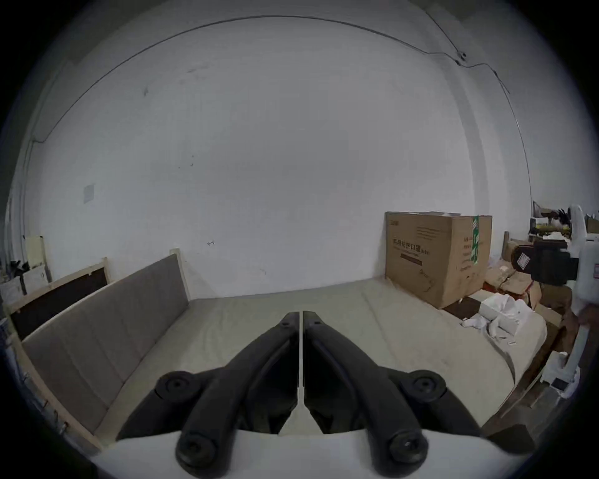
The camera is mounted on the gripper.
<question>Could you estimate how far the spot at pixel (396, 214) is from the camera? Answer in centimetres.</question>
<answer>Roughly 110.8 cm.</answer>
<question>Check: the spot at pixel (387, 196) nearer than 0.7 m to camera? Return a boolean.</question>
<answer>False</answer>
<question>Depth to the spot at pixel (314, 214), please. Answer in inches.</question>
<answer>Roughly 45.6 in.</answer>
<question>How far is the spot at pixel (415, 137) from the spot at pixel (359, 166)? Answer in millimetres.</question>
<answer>Roughly 702 mm.</answer>
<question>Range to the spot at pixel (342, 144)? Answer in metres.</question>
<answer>Roughly 1.103 m.</answer>
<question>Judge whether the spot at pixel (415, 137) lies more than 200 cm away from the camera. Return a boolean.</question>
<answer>False</answer>
